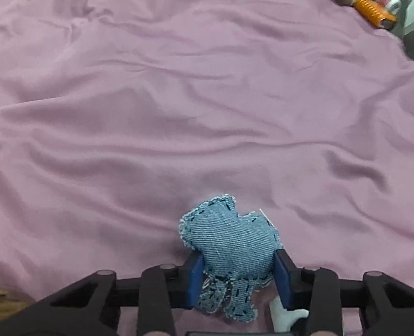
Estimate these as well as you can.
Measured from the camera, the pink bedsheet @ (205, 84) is 215 mm away.
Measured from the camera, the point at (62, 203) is 171 mm away.
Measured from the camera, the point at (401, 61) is 268 mm away.
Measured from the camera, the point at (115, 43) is 219 mm away.
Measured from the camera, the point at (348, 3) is 345 mm away.
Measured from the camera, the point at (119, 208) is 175 mm away.
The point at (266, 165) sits 195 mm from the camera.
